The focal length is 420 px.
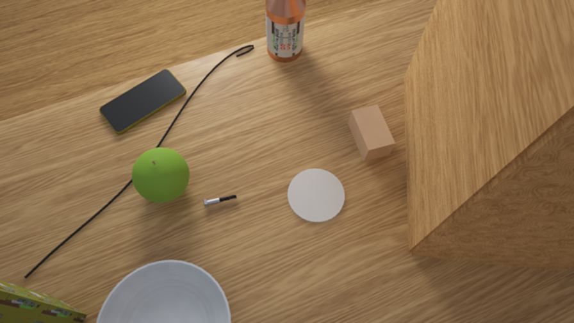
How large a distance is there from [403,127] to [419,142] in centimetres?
10.4

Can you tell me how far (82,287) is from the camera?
60.0 cm

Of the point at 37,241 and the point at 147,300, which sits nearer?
the point at 147,300

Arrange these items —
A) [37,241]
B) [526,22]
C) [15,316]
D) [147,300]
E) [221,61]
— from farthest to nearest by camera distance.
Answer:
[221,61] → [37,241] → [147,300] → [15,316] → [526,22]

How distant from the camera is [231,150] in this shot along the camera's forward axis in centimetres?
70.2

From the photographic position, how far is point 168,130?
0.712 m

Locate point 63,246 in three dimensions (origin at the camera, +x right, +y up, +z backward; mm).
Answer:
(-333, -126, -625)

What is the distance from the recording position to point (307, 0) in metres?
1.738

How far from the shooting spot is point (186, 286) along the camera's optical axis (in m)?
0.595

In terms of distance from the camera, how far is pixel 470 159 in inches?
17.28

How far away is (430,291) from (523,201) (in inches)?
9.69

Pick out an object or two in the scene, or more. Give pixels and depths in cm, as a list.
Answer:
- coaster [316, 195]: 66.5 cm
- phone [142, 101]: 73.1 cm
- bolt [218, 200]: 65.2 cm

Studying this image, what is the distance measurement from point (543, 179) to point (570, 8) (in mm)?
145

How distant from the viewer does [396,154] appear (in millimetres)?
704

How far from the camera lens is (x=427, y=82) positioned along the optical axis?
62.1 centimetres

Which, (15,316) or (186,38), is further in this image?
(186,38)

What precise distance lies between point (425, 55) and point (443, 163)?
0.208 meters

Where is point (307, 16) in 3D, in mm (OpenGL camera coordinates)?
(84, 587, -1700)
